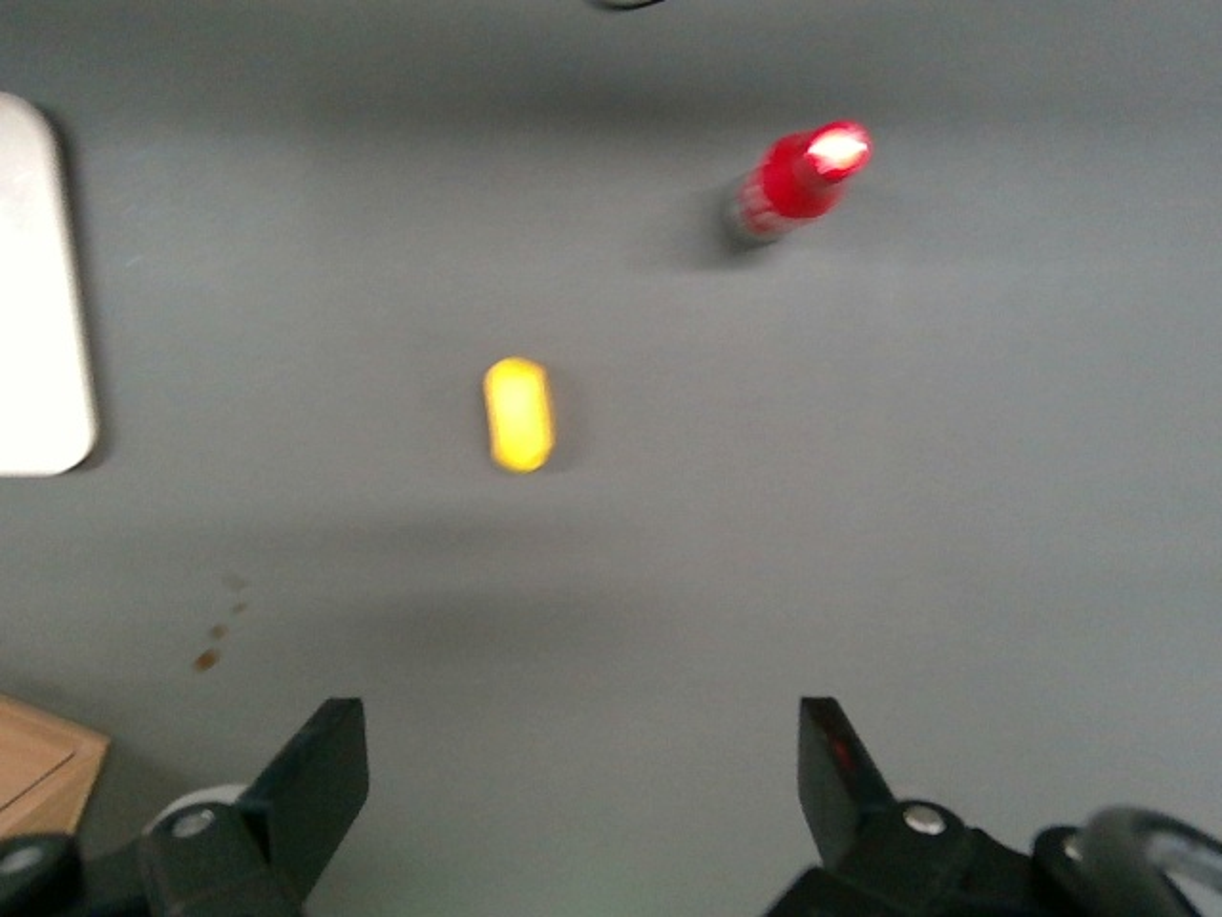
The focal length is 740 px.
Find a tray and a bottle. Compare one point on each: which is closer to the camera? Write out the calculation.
Tray: pixel (44, 287), depth ≈ 53.4 cm
Bottle: pixel (797, 182), depth ≈ 39.2 cm
Compare the depths: 39.2 < 53.4
Answer: bottle
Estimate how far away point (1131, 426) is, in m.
0.57
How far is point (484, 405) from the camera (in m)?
0.56
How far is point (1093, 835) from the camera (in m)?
0.09
